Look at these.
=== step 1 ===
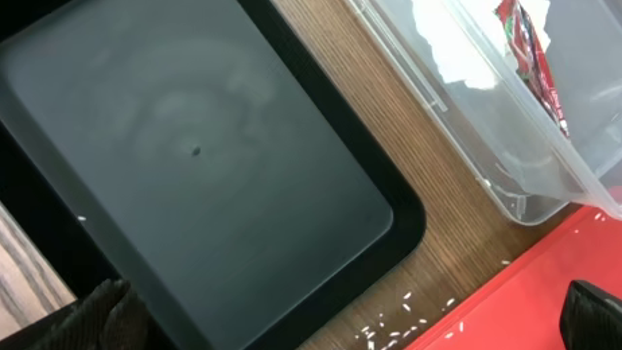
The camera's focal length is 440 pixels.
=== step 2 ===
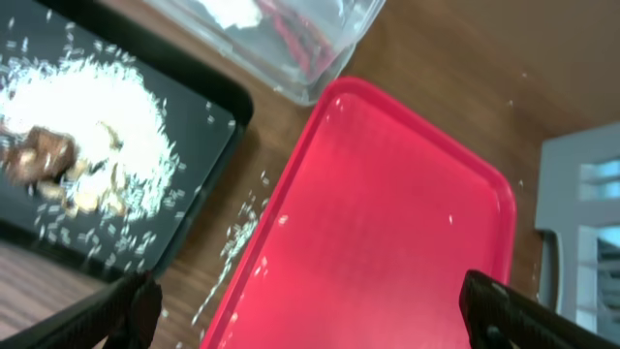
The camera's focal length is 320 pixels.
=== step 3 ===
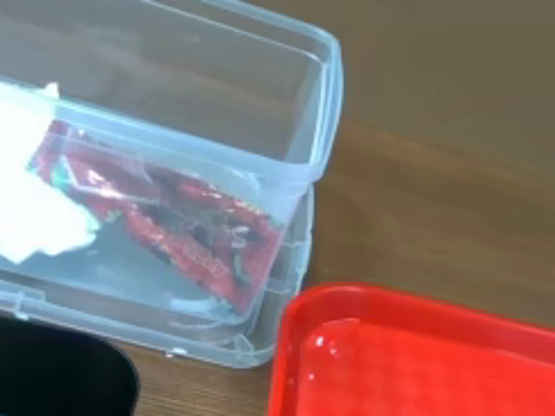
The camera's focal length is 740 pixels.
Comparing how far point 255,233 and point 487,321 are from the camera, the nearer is point 255,233.
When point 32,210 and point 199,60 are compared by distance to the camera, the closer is point 32,210.
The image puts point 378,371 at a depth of 36.6 cm.
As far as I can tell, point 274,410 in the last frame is 31.1 cm from the camera.
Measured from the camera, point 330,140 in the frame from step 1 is 30.6 cm away.
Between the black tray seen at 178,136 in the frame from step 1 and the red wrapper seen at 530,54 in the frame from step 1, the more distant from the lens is the black tray.
